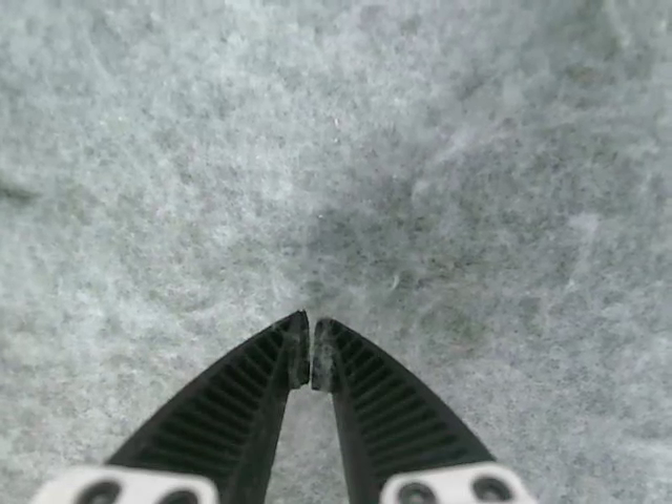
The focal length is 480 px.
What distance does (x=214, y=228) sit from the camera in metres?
0.125

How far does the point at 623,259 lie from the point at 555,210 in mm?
23

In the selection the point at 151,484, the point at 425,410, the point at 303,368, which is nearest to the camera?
the point at 151,484

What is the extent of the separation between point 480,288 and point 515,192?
0.086ft

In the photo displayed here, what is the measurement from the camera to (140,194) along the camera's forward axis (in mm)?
123

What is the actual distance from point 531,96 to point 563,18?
18 mm

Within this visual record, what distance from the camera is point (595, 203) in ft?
0.399

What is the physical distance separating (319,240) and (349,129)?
2.9cm

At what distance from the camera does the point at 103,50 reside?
0.116 metres

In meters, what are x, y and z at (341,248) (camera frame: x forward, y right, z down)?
(0.125, 0.003, 0.001)

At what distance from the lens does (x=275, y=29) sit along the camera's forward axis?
11.5 centimetres

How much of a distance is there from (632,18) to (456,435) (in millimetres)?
103

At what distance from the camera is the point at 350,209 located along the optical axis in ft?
0.404

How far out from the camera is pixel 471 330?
0.425 feet

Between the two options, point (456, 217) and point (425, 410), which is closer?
point (425, 410)

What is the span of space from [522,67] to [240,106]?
69mm

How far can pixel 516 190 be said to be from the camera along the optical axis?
12.1cm

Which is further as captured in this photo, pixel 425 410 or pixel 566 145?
pixel 566 145

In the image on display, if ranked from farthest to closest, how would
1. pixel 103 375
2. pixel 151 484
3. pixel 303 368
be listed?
1. pixel 103 375
2. pixel 303 368
3. pixel 151 484

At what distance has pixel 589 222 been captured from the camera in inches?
4.83

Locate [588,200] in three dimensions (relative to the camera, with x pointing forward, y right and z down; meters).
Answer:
(0.121, 0.066, -0.012)

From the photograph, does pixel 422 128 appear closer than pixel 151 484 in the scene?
No

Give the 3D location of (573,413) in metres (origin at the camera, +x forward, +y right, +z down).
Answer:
(0.135, 0.069, 0.047)
